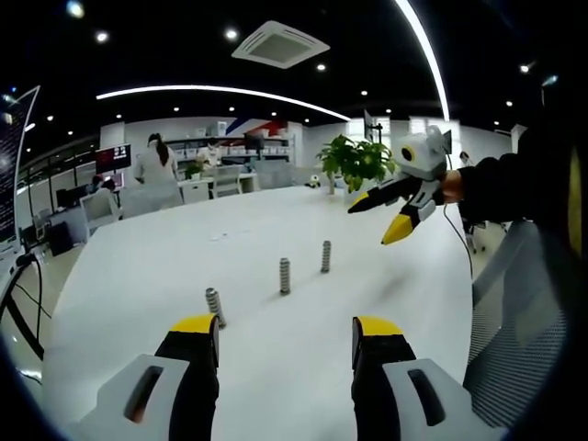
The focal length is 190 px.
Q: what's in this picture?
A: a wide-angle view of a white table in an office, with three small ridged metal pieces standing on it, a gripper's yellow-tipped fingers in front and another gripper held out by someone on the right.
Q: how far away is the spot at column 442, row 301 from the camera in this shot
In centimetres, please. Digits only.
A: 22.4
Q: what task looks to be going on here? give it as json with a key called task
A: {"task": "handling small metal pieces on a table with hand-held grippers"}
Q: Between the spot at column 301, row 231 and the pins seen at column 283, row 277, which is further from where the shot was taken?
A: spot at column 301, row 231
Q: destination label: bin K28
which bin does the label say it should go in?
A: bin K28
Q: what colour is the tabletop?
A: the tabletop is white.
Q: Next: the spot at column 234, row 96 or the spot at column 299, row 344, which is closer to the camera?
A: spot at column 299, row 344
